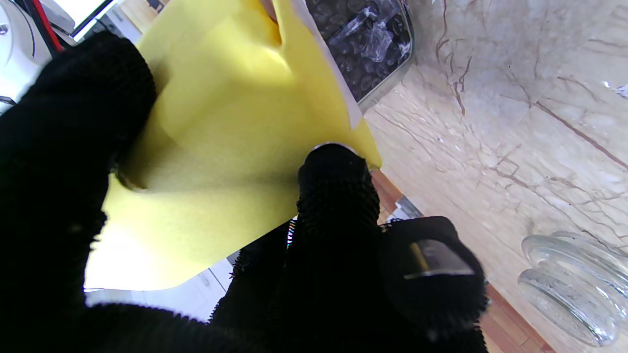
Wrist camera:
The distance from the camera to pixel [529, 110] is 15.3cm.
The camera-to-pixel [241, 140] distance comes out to 8.4cm.
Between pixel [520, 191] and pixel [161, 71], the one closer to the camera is pixel [161, 71].
